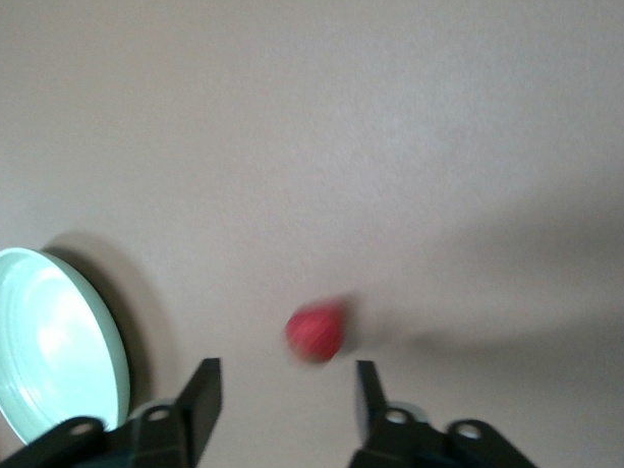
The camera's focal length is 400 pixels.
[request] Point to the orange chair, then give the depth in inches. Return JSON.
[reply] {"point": null, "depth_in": null}
[request] Can you tell me whether point (163, 247) or point (467, 402) is closer to the camera? Return JSON.
[reply] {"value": "point (467, 402)"}
[request] distance between point (294, 197) and point (518, 227) (inches)? Return JSON.
[reply] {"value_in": 4.5}
[request] At which pixel can you see the pale green plate, and how far away, in inches? Return JSON.
[reply] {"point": [39, 338], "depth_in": 14.0}
